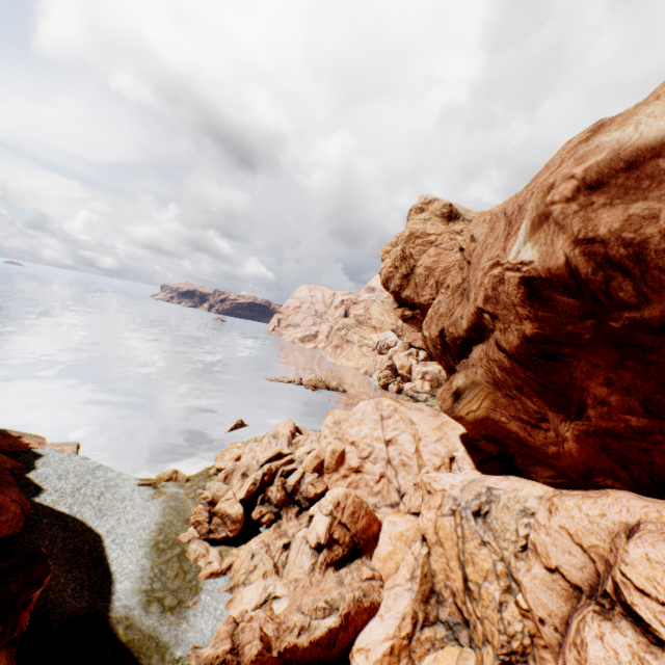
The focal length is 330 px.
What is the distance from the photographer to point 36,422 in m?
33.1

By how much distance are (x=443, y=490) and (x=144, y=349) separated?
73339mm

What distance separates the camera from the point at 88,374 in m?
50.1

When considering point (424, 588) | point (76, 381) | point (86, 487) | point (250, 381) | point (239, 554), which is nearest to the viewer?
point (424, 588)

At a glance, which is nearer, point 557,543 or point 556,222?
point 556,222

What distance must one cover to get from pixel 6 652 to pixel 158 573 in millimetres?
7641

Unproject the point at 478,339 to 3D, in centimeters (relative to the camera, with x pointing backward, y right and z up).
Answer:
(-1600, 703, -32)

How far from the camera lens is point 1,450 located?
2512 cm

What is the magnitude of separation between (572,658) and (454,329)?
41.2 ft

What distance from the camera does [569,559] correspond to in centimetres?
1215

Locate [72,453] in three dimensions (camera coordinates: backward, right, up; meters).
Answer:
(-28.89, -22.62, -10.52)

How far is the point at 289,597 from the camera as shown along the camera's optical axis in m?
17.1

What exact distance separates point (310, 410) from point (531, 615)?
43.4 metres

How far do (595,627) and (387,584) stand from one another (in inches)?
418

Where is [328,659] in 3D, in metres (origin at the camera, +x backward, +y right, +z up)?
(-15.48, -0.17, -15.21)

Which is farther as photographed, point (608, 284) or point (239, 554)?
point (239, 554)

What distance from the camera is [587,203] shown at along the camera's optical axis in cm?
1040

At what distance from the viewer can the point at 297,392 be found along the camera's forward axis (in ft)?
211

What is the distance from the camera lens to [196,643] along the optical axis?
48.7 feet

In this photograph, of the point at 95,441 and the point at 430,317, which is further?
the point at 95,441

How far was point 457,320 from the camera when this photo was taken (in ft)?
56.7

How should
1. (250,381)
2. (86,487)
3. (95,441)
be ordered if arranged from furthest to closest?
1. (250,381)
2. (95,441)
3. (86,487)

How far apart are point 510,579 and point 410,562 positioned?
536 cm
